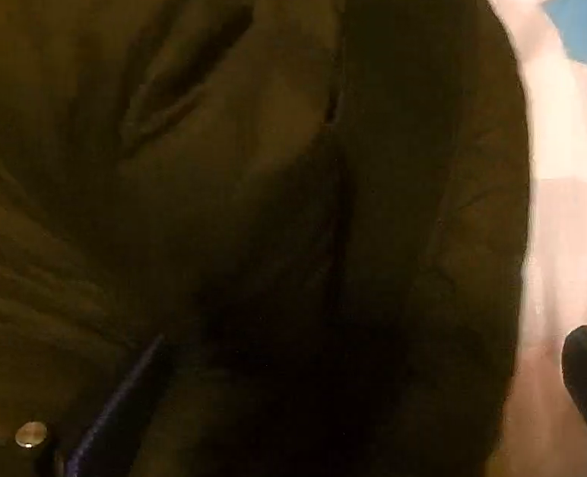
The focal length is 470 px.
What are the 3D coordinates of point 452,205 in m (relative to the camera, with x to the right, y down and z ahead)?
(0.046, -0.009, 0.130)

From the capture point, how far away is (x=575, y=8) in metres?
0.174

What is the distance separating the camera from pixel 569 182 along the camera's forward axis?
0.136m

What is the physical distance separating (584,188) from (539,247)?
0.028m

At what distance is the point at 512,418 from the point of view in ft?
0.369

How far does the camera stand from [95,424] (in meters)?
0.082

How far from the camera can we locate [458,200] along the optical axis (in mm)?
130

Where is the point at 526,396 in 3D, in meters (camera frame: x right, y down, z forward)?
(0.062, 0.045, 0.113)

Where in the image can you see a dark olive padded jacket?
(188,167)

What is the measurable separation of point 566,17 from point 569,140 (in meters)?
0.080

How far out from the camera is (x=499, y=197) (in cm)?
13.0

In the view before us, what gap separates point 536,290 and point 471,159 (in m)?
0.045

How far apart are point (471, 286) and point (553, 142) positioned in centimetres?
6.9

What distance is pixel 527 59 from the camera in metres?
0.171

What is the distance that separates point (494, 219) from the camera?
128 millimetres
